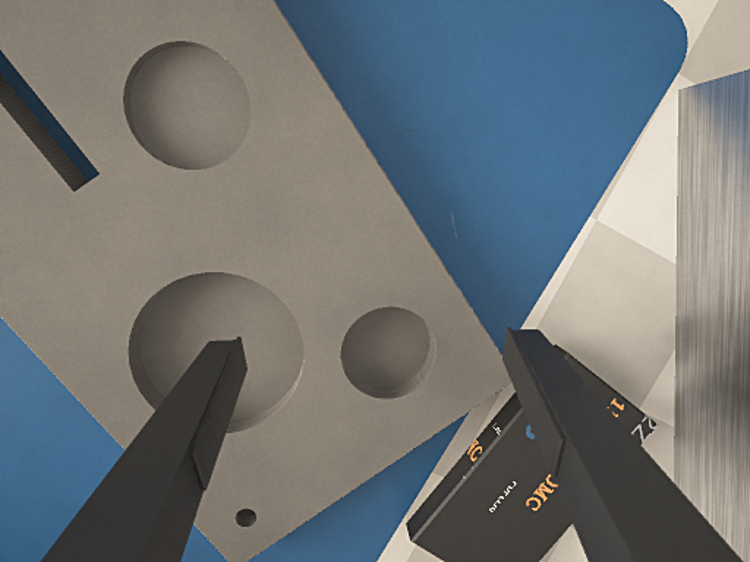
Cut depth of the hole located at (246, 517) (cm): 0.5
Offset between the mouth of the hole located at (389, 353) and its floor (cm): 0.8
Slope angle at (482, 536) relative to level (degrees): 0
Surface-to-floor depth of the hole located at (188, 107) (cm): 0.4
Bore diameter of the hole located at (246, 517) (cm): 0.6
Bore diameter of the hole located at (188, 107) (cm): 3.1
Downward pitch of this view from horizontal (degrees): 77
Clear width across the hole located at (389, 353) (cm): 2.8
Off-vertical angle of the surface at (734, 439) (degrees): 0
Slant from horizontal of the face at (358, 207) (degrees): 0
